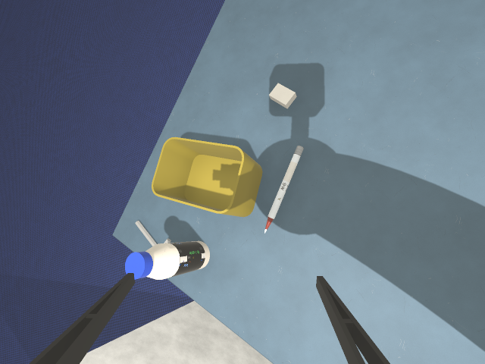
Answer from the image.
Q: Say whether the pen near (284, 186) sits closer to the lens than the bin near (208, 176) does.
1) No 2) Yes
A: 2) Yes
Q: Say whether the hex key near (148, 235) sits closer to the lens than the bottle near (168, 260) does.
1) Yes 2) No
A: 2) No
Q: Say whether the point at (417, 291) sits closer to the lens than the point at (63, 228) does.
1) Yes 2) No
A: 1) Yes
